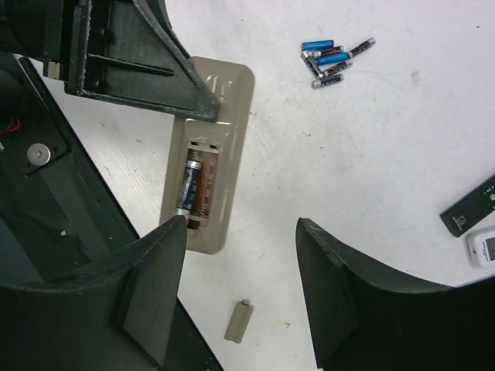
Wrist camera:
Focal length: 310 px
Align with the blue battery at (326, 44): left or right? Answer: I'd say right.
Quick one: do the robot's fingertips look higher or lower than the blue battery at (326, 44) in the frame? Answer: In the frame, the robot's fingertips appear lower than the blue battery at (326, 44).
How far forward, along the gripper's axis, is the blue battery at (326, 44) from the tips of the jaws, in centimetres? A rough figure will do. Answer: The blue battery at (326, 44) is 32 cm ahead.
